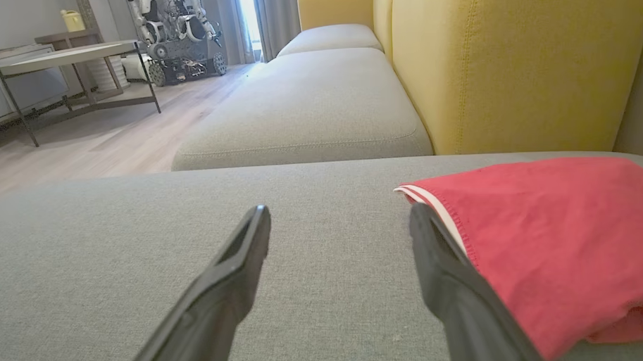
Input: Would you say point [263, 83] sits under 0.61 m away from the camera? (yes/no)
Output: No
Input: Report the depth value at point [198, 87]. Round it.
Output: Around 3.01 m
